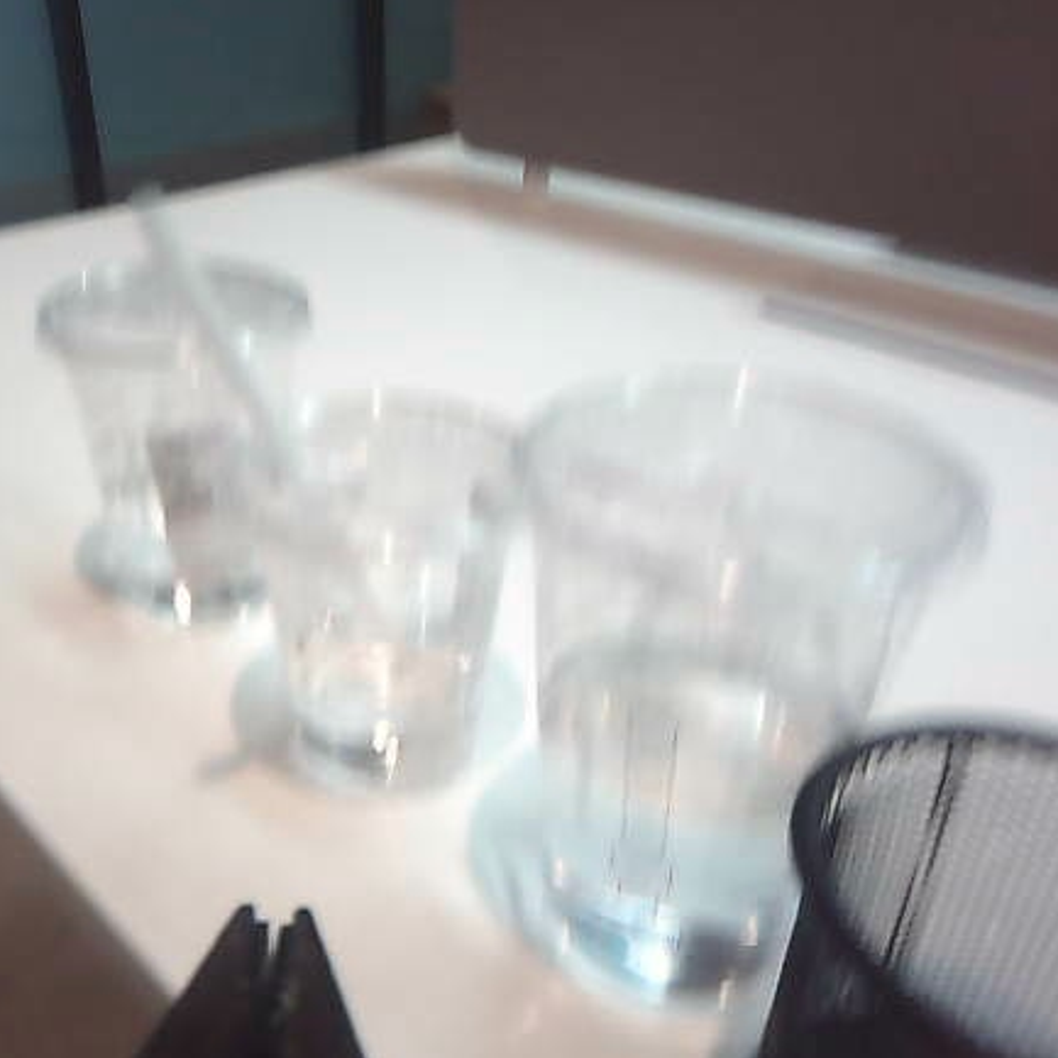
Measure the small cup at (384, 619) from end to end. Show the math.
True size ≈ 12.1 cm
Edge pixels: (384, 394), (384, 785)
Size in the image = 785 − 394 = 391 px
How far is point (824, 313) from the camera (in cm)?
71.5
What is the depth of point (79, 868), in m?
0.32
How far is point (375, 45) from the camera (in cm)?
347.1
